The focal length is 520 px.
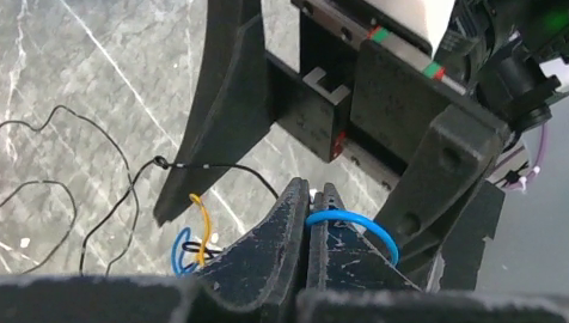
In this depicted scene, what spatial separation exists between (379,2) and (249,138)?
4.12 inches

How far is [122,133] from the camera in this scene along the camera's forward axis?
0.465 m

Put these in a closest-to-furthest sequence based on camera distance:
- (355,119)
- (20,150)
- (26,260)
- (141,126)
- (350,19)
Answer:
(350,19)
(355,119)
(26,260)
(20,150)
(141,126)

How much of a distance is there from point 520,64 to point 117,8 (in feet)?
1.281

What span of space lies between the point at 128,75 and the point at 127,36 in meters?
0.044

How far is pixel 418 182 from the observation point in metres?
0.177

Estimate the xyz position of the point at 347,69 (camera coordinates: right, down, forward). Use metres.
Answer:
(0.027, -0.039, 0.219)

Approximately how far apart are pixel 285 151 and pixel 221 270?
428 mm

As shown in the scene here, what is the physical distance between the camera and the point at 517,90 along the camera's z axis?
476 mm

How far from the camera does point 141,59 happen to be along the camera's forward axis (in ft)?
1.636

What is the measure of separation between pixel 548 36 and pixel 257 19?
0.534 ft

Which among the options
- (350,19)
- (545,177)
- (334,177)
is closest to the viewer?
(350,19)

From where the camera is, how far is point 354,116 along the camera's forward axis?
0.215 meters

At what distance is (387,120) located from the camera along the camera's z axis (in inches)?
7.89

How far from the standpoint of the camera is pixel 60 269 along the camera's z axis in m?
0.410

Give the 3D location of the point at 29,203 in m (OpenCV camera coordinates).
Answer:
(-0.195, 0.032, 0.419)

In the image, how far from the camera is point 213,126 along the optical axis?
8.99 inches

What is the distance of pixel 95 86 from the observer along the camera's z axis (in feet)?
1.552

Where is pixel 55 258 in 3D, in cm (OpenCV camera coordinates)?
(-17.1, 7.3, 41.2)

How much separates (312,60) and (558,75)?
32.3 cm

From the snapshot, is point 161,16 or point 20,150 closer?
point 20,150

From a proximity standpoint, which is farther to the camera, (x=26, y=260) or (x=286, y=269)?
(x=26, y=260)

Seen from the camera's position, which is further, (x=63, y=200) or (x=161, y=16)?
(x=161, y=16)
